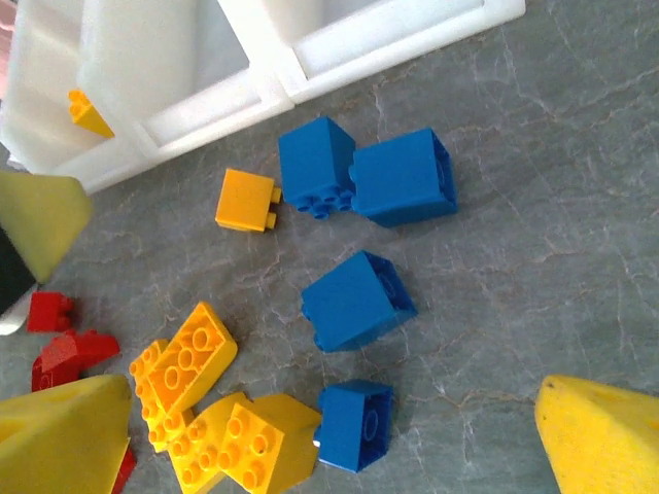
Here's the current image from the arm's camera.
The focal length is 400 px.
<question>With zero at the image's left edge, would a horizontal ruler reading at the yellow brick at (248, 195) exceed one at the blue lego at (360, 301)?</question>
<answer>no</answer>
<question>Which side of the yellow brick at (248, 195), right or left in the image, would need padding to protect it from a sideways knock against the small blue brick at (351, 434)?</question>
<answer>right</answer>
